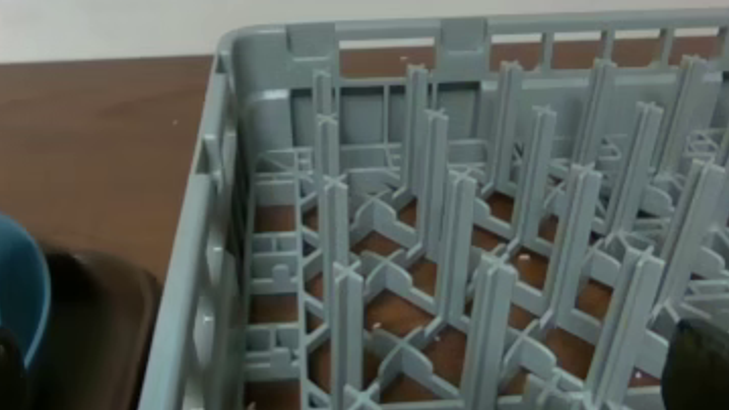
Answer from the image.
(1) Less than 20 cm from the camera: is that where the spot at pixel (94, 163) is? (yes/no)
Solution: No
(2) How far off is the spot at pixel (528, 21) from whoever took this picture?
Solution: Approximately 40.4 cm
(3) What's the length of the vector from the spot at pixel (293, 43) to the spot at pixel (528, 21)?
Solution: Approximately 14.6 cm
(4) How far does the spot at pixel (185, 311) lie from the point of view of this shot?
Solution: Approximately 20.2 cm
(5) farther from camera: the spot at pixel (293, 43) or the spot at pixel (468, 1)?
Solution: The spot at pixel (468, 1)
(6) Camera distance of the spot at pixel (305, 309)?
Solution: Approximately 32.3 cm
